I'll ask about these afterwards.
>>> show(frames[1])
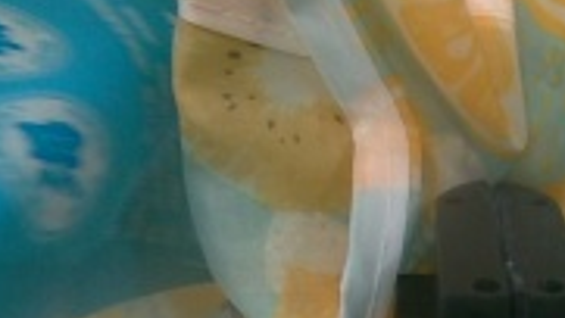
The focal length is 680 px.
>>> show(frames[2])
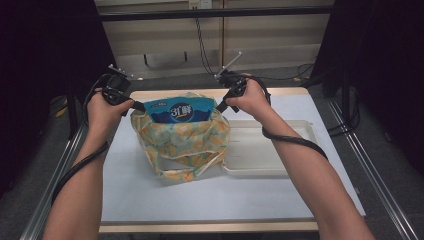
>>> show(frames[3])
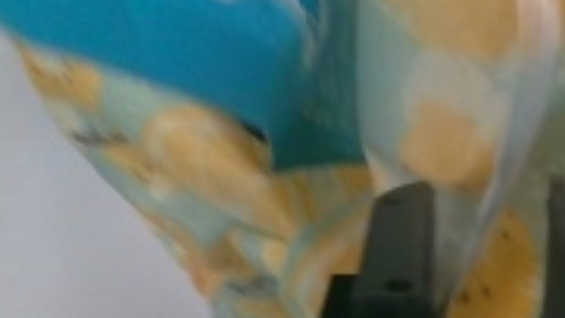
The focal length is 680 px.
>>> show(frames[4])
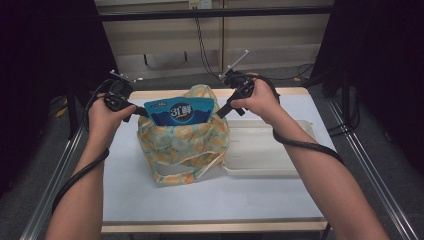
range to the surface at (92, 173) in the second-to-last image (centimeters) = 37
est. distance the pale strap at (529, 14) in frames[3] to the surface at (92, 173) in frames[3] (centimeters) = 31
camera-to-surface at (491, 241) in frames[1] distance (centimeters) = 9
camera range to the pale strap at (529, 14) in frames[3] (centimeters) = 9
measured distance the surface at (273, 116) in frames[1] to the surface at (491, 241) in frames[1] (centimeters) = 3
